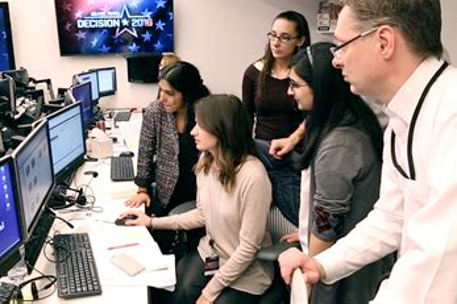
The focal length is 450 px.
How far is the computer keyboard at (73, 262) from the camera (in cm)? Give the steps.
Endpoints: (72, 232), (81, 297)
Actual size ≈ 23.6 cm
Apparent size = sqrt((81 - 72)^2 + (297 - 232)^2) = 66 px
Depth = focal length * actual size / apparent size = 450 * 23.6 / 66 = 160.9 cm
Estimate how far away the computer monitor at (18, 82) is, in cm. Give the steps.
Endpoints: (1, 77), (29, 77)
Actual size ≈ 28.8 cm
Apparent size = 29 - 1 = 28 px
Depth = focal length * actual size / apparent size = 450 * 28.8 / 28 = 462.9 cm
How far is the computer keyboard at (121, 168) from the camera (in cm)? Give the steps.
Endpoints: (122, 155), (122, 181)
Actual size ≈ 16.4 cm
Apparent size = 181 - 155 = 26 px
Depth = focal length * actual size / apparent size = 450 * 16.4 / 26 = 283.8 cm
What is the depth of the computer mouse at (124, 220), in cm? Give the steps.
Endpoints: (114, 223), (136, 217)
Actual size ≈ 10.7 cm
Apparent size = sqrt((136 - 114)^2 + (223 - 217)^2) = 23 px
Depth = focal length * actual size / apparent size = 450 * 10.7 / 23 = 209.3 cm
